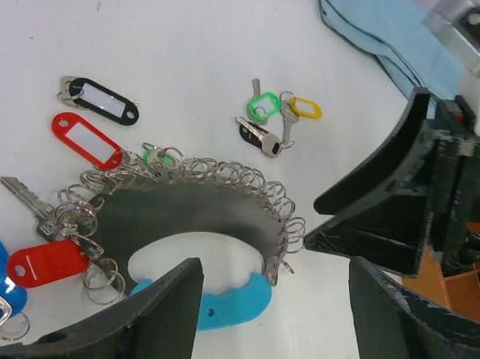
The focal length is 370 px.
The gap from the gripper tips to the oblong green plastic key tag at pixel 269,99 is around 265 mm.
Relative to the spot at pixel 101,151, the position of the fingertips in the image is lower.
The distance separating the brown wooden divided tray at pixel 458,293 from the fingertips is 399 mm.
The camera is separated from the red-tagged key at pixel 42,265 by 204 mm.
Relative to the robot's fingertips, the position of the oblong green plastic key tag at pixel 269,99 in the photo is higher.
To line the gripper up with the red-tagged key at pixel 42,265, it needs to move 131 mm to the left.
